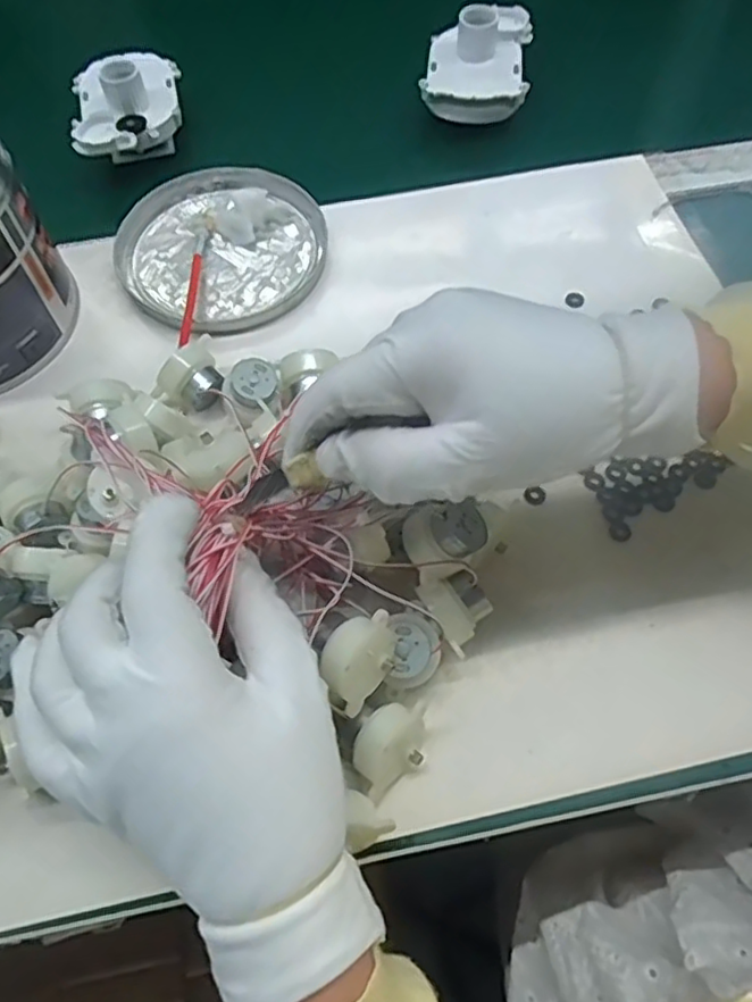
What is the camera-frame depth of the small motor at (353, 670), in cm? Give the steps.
Opposite edges: (389, 615), (329, 698)
Physical size parallel to the image plane ~ 4.0 cm
Size in the image = sqrt((389 - 329)**2 + (698 - 615)**2) = 102 px
Focal length ~ 700 px
Distance = focal length * physical size / size in the image = 700 * 4.0 / 102 = 27.5 cm
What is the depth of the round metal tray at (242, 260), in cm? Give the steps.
Opposite edges: (112, 251), (327, 251)
Physical size parallel to the image plane ~ 13.6 cm
Size in the image = 327 - 112 = 215 px
Distance = focal length * physical size / size in the image = 700 * 13.6 / 215 = 44.3 cm
